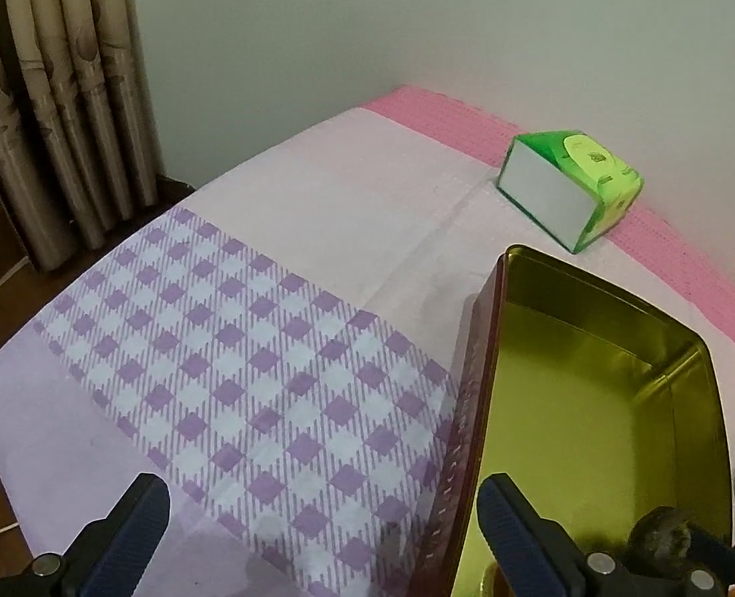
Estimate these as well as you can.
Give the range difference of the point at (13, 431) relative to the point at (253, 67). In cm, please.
-48.9 centimeters
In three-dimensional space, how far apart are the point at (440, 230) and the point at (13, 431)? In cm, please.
31.4 centimeters
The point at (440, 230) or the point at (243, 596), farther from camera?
the point at (440, 230)
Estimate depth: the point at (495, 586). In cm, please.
15.2 centimeters
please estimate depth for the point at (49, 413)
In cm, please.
16.9 centimeters
